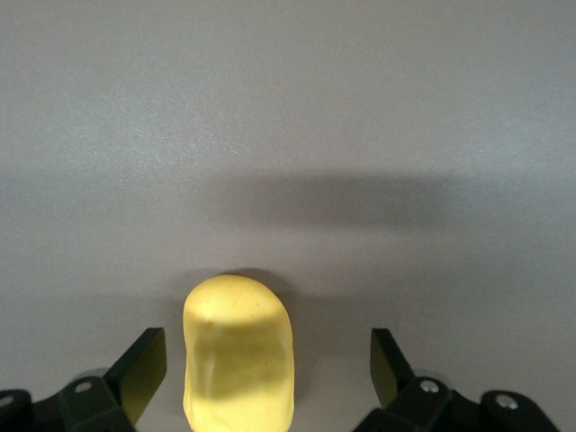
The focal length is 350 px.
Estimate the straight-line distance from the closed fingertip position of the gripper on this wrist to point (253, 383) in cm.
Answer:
1.6

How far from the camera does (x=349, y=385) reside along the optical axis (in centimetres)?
19.7

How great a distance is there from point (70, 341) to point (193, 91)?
0.494 ft

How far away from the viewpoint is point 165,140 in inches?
6.98

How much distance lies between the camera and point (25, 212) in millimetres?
180

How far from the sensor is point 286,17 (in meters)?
0.171

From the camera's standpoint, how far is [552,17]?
175mm

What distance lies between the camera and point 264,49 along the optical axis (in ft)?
0.567

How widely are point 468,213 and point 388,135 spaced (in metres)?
0.061

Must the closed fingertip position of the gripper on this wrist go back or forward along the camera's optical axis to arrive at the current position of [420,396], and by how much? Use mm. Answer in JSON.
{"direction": "back", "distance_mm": 64}

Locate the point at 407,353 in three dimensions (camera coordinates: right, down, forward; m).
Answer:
(0.066, 0.075, 0.196)

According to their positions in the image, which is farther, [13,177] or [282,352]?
[13,177]

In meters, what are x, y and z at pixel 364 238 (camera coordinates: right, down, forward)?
(0.040, 0.010, 0.187)

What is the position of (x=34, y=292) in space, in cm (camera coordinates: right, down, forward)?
(-13.7, 3.9, 18.5)

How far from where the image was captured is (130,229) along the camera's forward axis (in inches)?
7.18

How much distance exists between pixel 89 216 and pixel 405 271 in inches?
6.72

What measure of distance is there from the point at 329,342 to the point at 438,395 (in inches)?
3.80

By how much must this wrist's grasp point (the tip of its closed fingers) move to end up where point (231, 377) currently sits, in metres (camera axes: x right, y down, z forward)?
(-0.015, 0.007, -0.013)

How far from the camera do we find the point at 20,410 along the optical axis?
3.73 inches

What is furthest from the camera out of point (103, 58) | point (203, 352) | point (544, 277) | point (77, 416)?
point (544, 277)

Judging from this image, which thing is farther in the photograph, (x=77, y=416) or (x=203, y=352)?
(x=203, y=352)

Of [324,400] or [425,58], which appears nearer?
[425,58]

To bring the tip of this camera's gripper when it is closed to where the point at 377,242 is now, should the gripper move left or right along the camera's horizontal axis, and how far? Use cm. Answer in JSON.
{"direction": "right", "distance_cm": 5.7}

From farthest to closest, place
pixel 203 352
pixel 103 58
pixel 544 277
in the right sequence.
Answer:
pixel 544 277
pixel 103 58
pixel 203 352

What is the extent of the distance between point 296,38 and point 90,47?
0.102 m

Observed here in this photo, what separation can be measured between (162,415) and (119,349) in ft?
0.149

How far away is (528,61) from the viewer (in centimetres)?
17.8
